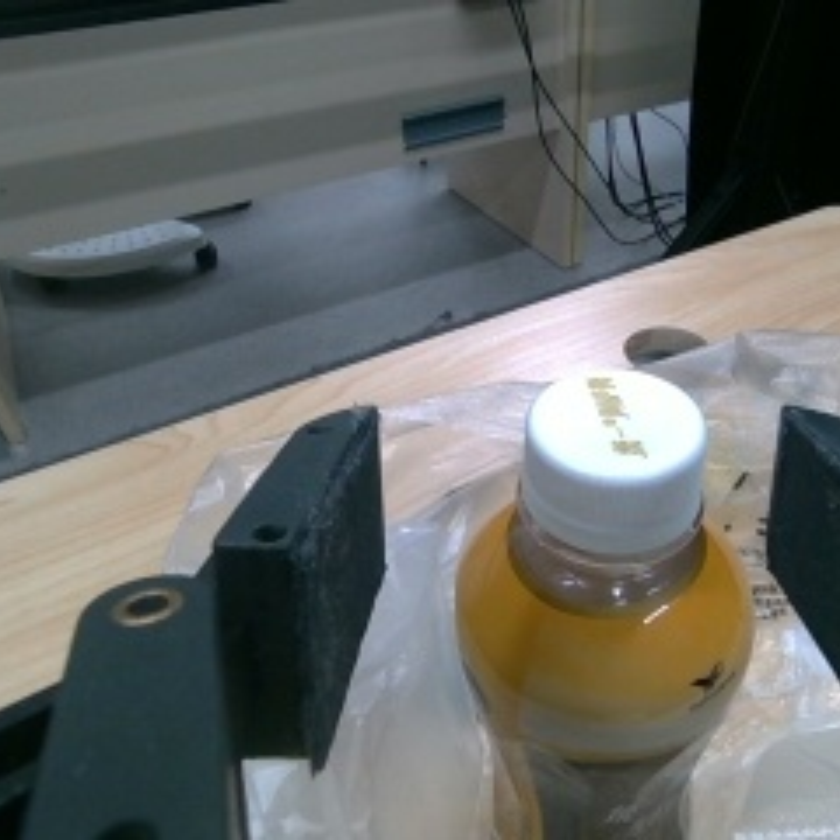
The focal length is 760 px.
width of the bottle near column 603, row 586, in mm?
I'd say 53 mm.
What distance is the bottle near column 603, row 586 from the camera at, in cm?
Roughly 12.7 cm from the viewpoint.
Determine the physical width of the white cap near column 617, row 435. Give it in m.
Something like 0.027 m.
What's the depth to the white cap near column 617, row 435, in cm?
Close to 12.1 cm.
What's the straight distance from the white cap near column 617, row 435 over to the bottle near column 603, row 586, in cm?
I'd say 2.6 cm.
